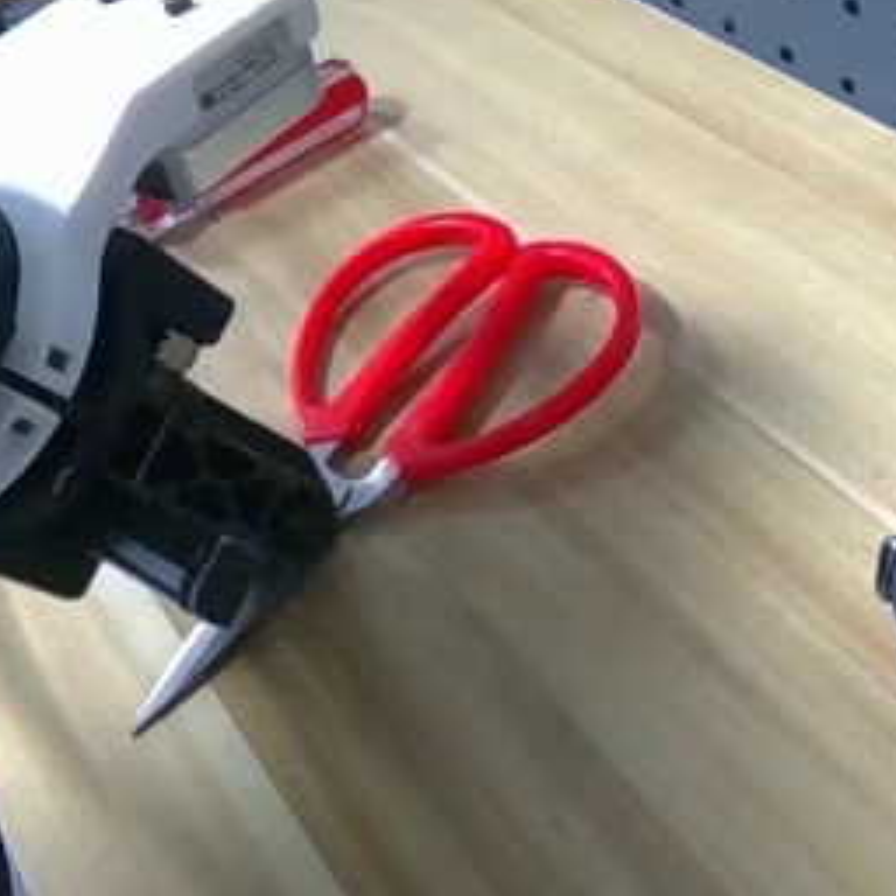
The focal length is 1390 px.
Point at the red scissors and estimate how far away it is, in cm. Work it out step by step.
Pixel: (502, 267)
Endpoints: (295, 415), (614, 263)
Apparent size = √((614 - 295)² + (415 - 263)²) = 353 px
Real size ≈ 9.3 cm
Distance from the camera = focal length · real size / apparent size = 1390 · 9.3 / 353 = 36.6 cm
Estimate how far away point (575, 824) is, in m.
0.271
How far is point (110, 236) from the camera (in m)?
0.240
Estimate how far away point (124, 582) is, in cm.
34.6
